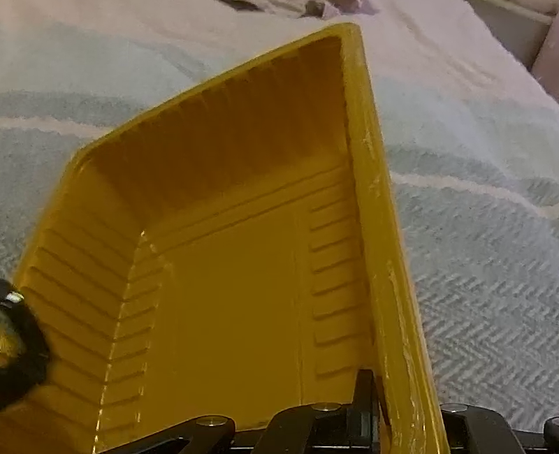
Based on this photo, what's the distance between the spot at (84, 218) and the spot at (217, 385) (centimeters)?
The vector from the spot at (84, 218) to the spot at (217, 385) has a length of 13.0 cm.
Estimate depth: the spot at (217, 385). [centimeters]
Looking through the camera, the spot at (217, 385) is about 20.7 cm away.
The spot at (47, 394) is it farther from camera than the spot at (418, 140)?
Nope
Depth of the spot at (84, 218) from the viewer (centimeters)?
Seen from the camera, the spot at (84, 218) lies at a depth of 27.9 cm.
Quick one: depth of the spot at (468, 32) (centimeters)?
From the lens, the spot at (468, 32) is about 96.8 cm away.
Between the spot at (49, 69) and the spot at (367, 126), what's closest to the camera?
Weighing the spot at (49, 69) against the spot at (367, 126) for camera distance, the nearer is the spot at (367, 126).
Let me check the distance from the spot at (49, 69) to the spot at (367, 126). [centimeters]
The actual distance between the spot at (49, 69) and the spot at (367, 126) is close to 46.7 cm.
